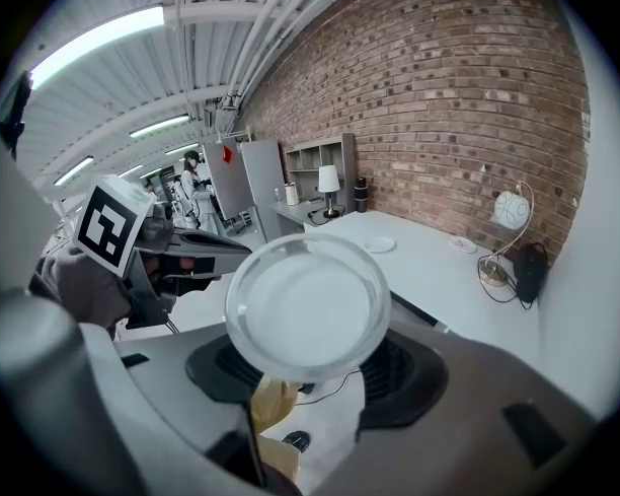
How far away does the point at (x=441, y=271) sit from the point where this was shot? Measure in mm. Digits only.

516

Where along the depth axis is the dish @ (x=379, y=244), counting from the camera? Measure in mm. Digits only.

728

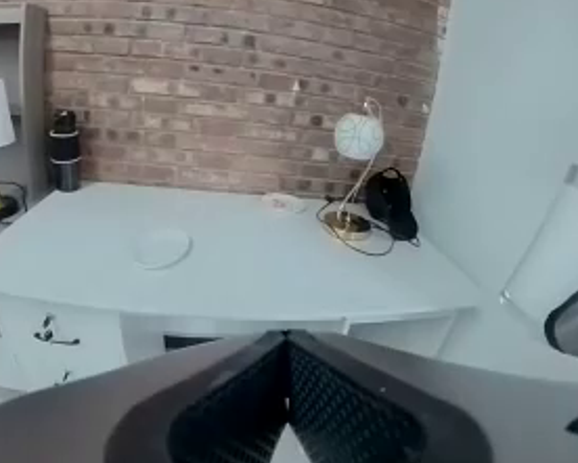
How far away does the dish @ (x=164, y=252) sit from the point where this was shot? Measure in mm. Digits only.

699

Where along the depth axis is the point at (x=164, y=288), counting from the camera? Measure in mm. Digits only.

606

